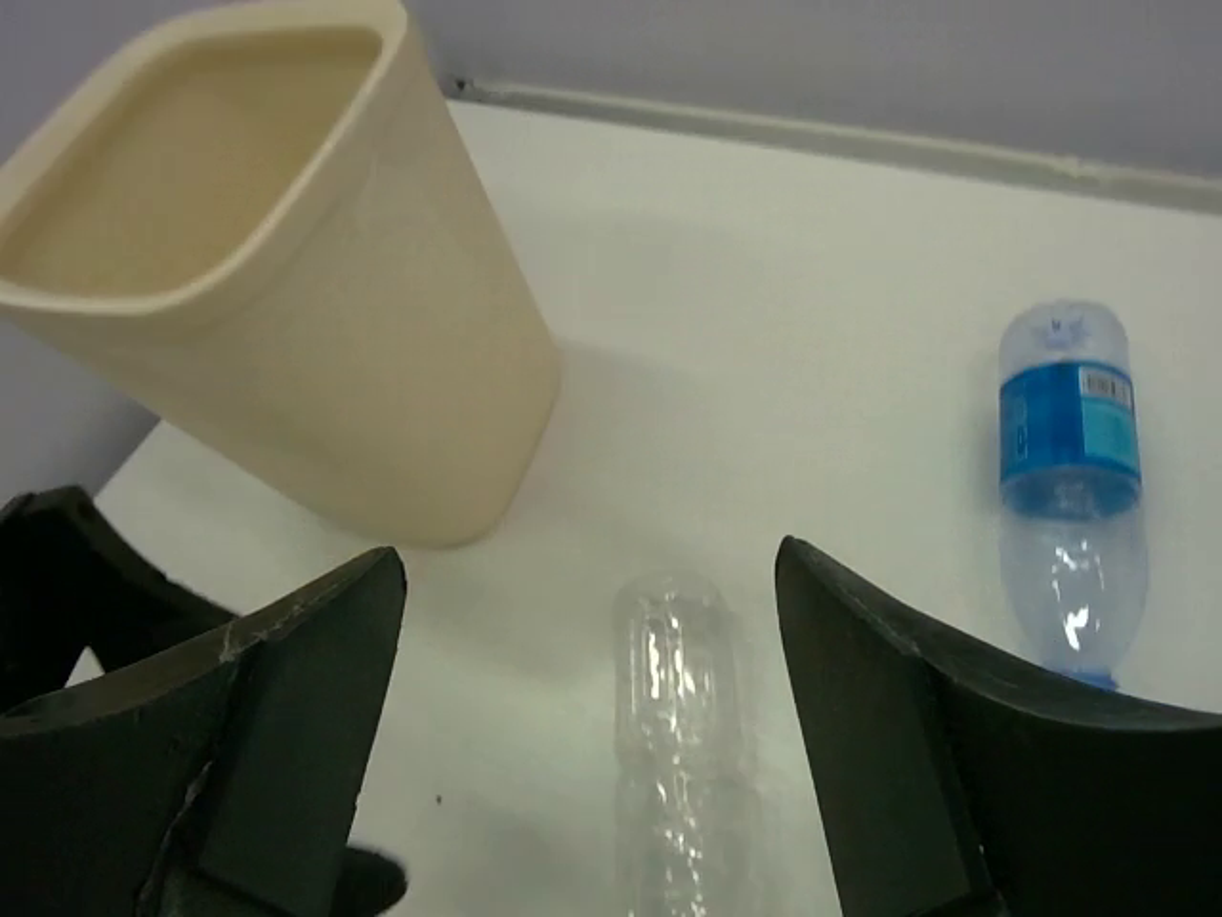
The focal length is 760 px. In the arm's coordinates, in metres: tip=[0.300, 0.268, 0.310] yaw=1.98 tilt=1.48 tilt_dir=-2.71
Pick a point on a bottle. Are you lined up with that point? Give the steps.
Bottle: pixel (1075, 562)
Where the gripper would land, going straight down: (766, 810)
Offset right in the picture ≈ 0.163 m
Offset up in the picture ≈ 0.092 m
Picture right, in the arm's axes = (cos(yaw), sin(yaw)) = (cos(1.98), sin(1.98)) = (-0.398, 0.917)
Picture up, in the arm's axes = (-sin(yaw), cos(yaw)) = (-0.917, -0.398)
Move = offset right × picture right + offset up × picture up = 0.163 × (-0.398, 0.917) + 0.092 × (-0.917, -0.398) = (-0.149, 0.113) m
Target = tip + move = (0.300, 0.268) + (-0.149, 0.113) = (0.151, 0.381) m
Distance to move = √((-0.149)² + 0.113²) = 0.187 m
Lined up (within 0.02 m)? 0.187 ≥ 0.02, so no
